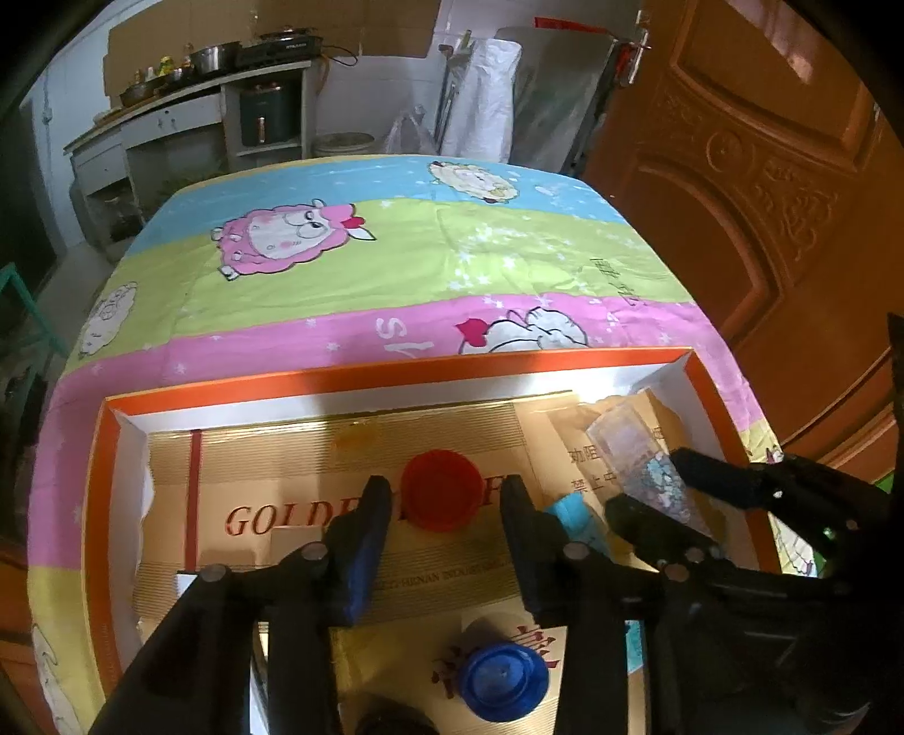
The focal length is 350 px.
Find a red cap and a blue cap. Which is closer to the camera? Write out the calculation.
Red cap: at (440, 483), depth ~ 12.5 cm
Blue cap: at (503, 679), depth ~ 8.7 cm
Compare the depths: 8.7 < 12.5
Closer: blue cap
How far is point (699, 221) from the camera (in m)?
0.460
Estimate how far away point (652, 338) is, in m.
0.214
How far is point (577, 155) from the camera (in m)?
0.833
